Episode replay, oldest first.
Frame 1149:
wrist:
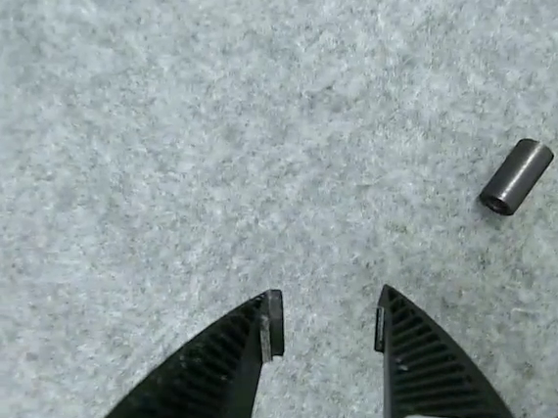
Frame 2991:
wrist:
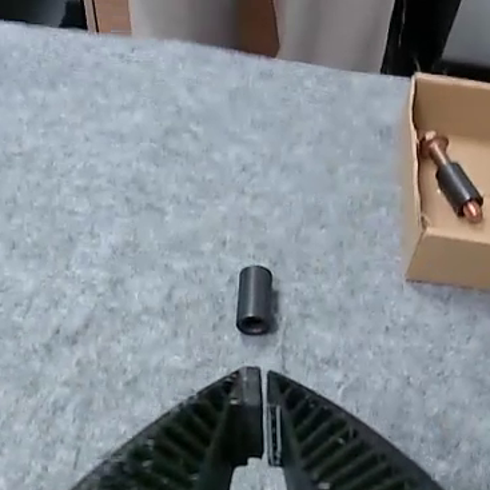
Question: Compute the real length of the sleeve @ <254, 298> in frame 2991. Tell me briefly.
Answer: 3.7 cm, roughly.

